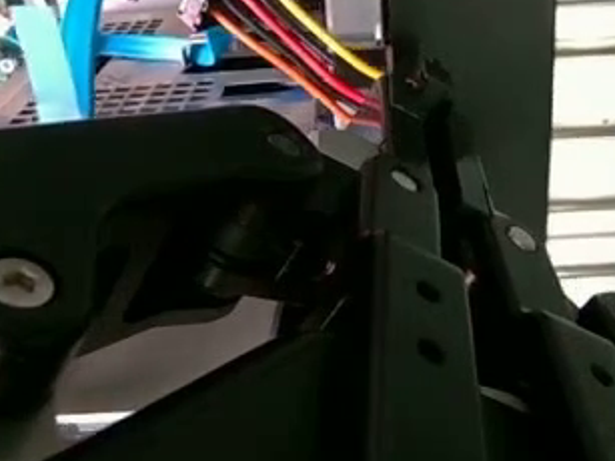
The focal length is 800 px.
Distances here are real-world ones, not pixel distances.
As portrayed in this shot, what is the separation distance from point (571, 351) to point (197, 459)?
0.05 meters

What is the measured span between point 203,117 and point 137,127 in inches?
0.44

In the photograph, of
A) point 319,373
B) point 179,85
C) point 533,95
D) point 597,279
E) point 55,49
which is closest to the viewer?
point 319,373

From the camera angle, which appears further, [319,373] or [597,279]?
[597,279]

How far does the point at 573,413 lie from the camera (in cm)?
8.7

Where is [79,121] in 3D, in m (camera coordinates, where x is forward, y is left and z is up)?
(0.097, 0.028, 0.013)

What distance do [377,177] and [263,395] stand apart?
47 millimetres

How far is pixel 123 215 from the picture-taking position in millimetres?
91

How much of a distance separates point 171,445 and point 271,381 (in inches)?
0.58

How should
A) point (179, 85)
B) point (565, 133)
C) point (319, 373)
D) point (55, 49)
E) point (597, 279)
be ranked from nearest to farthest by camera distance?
point (319, 373), point (55, 49), point (179, 85), point (565, 133), point (597, 279)

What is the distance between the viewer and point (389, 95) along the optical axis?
154 millimetres

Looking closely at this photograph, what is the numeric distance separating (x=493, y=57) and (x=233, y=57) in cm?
12.0

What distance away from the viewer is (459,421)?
0.08 metres

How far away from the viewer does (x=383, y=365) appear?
0.08 meters

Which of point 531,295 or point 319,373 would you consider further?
point 531,295

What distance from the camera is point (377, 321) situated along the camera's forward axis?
0.282ft

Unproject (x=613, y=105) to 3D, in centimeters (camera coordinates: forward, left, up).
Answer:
(36.0, -14.3, 5.8)

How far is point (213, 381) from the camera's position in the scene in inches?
3.13

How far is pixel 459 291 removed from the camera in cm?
9.8

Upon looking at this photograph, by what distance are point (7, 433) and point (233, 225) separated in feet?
0.14

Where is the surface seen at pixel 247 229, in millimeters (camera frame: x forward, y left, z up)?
(110, 8, 0)

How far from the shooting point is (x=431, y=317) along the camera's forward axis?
0.09m

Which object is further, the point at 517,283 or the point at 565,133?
the point at 565,133
